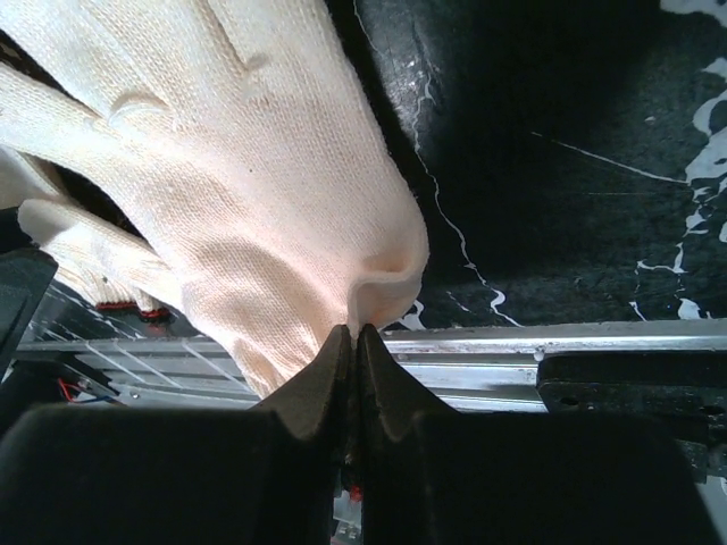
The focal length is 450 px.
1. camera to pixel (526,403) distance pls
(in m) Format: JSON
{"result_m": 0.187}
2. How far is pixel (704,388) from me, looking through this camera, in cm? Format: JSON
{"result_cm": 12.9}
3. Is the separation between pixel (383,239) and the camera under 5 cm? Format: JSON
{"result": false}
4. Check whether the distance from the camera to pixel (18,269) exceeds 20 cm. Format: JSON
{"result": false}
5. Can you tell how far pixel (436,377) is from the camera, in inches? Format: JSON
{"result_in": 7.7}
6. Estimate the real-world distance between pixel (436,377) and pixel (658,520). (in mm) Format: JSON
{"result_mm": 171}
